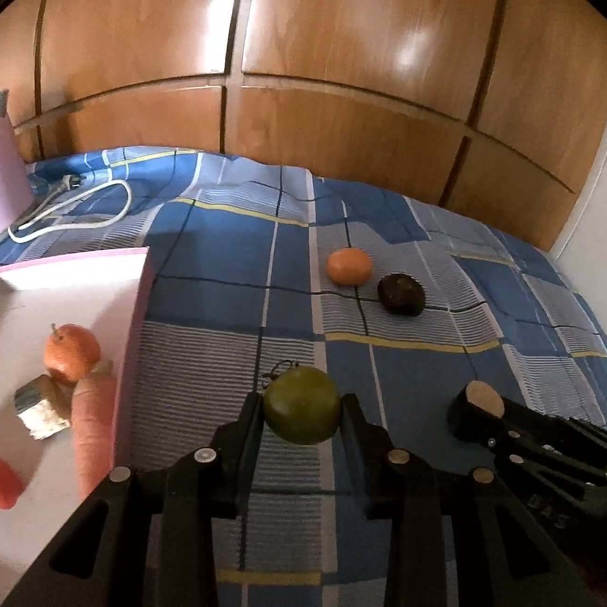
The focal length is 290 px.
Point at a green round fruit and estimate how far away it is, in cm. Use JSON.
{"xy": [301, 401], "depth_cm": 10.5}
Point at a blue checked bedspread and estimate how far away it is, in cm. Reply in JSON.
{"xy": [241, 236], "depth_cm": 27.0}
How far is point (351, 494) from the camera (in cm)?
12.9
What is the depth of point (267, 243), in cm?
27.0
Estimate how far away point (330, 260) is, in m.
0.234
